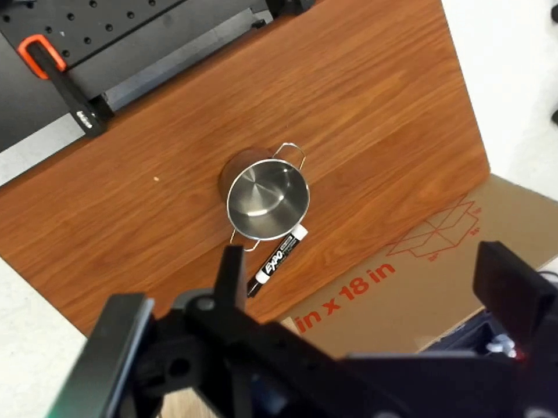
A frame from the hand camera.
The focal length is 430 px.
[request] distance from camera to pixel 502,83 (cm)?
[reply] The depth is 131.1 cm.
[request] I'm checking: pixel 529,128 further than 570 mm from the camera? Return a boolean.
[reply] True
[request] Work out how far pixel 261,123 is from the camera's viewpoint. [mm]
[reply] Roughly 502 mm.
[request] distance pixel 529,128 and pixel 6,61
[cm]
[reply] ~147.0 cm
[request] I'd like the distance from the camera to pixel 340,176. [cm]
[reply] 55.4 cm, roughly.
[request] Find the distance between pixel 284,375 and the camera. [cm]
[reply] That's 8.1 cm.
